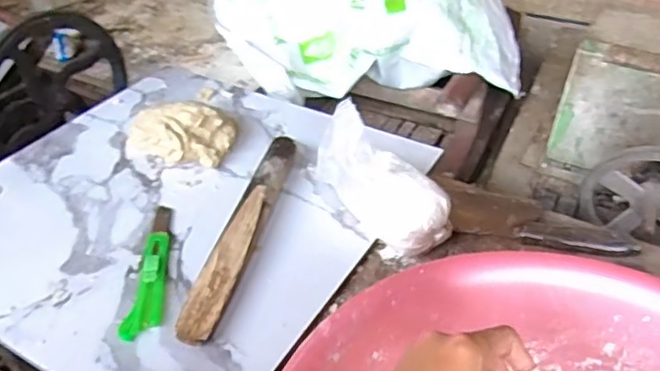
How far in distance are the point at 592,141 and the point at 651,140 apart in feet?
0.294

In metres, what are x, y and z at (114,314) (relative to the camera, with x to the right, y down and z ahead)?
(-0.210, 0.126, 0.578)

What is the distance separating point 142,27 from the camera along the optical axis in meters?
1.574

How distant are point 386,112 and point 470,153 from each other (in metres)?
0.259

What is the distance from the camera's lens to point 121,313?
57.9cm

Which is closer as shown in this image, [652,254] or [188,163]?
[652,254]

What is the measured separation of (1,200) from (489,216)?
1.940ft

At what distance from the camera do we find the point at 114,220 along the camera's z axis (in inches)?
27.17

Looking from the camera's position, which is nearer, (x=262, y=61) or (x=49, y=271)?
(x=49, y=271)

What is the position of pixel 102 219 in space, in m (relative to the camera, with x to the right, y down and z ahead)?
(-0.266, 0.039, 0.694)

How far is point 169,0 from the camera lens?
5.664 ft

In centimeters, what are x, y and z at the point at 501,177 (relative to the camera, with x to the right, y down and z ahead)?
(32.4, -1.5, 112.0)

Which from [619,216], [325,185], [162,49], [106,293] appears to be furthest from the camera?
[162,49]

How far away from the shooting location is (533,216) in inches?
27.25

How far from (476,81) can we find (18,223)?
91.2cm

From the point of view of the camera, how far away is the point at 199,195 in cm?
72.8

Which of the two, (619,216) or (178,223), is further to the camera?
(619,216)

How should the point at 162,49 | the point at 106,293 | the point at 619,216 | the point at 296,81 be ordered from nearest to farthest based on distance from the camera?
the point at 106,293 → the point at 619,216 → the point at 296,81 → the point at 162,49

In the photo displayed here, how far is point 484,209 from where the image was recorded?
70.8 centimetres

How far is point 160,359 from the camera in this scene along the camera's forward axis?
0.542 metres

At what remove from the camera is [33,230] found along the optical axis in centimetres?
68.0

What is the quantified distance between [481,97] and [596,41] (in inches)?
16.01

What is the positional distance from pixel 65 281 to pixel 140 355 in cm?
13.6
